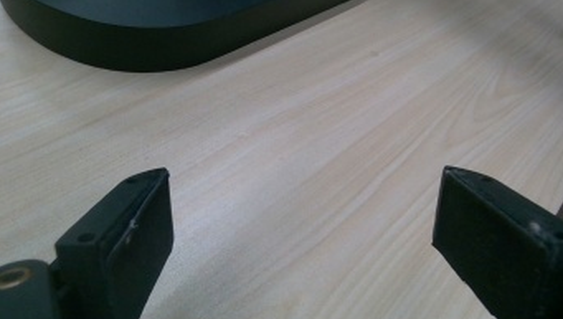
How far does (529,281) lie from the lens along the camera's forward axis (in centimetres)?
6.9

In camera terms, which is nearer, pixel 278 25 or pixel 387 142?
pixel 387 142

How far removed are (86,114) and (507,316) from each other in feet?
0.571

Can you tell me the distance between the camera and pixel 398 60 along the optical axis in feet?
0.841

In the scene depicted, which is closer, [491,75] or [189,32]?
[189,32]

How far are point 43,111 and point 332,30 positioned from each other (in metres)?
0.187

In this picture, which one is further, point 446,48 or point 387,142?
point 446,48

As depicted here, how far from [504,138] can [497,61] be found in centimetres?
8.7

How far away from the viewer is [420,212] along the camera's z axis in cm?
18.7

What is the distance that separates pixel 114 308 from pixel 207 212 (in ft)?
0.301

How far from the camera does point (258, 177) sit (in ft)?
0.562

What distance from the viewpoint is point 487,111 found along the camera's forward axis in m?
0.251

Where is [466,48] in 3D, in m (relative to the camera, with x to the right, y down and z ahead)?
(0.147, -0.088, 0.291)

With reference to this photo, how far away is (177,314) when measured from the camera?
12.9 centimetres

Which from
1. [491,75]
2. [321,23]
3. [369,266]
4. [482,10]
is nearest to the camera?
[369,266]

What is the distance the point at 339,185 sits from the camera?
18.2cm

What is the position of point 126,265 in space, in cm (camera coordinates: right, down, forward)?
(-3.0, 2.1, 6.8)

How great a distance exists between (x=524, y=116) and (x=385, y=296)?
18.8cm

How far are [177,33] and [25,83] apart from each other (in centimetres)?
7.6

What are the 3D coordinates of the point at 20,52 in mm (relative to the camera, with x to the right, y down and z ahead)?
(-131, -54, 174)

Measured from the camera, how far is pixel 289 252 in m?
0.155

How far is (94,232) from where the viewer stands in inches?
2.47

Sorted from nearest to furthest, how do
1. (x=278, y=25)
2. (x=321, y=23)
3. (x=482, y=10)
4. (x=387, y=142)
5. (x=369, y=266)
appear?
1. (x=369, y=266)
2. (x=387, y=142)
3. (x=278, y=25)
4. (x=321, y=23)
5. (x=482, y=10)
